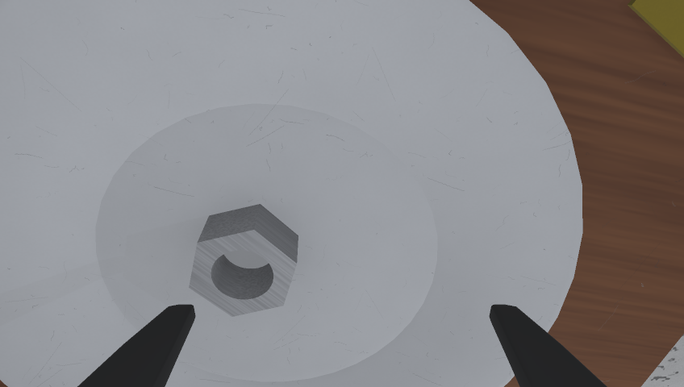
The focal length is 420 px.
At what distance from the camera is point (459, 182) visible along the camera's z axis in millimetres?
170

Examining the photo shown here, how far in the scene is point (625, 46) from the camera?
157mm

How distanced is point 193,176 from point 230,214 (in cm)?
2.1

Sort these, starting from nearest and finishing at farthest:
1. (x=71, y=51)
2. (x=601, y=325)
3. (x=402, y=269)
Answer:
(x=71, y=51) < (x=402, y=269) < (x=601, y=325)

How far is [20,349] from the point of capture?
0.606 feet

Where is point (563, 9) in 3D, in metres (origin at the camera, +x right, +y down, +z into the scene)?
(0.079, -0.066, 0.150)

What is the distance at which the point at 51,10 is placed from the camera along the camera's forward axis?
0.12m

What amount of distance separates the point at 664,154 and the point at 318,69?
0.15 m

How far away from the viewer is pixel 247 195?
0.17 metres

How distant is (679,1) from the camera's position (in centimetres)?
14.8

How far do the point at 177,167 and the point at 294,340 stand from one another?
105mm

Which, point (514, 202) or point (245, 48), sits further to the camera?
point (514, 202)

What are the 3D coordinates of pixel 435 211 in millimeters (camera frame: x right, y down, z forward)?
(40, 8, 180)

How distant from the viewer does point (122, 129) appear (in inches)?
6.02

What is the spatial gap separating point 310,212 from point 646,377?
230 mm

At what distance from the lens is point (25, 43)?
0.13 m

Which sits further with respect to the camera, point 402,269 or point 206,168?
point 402,269

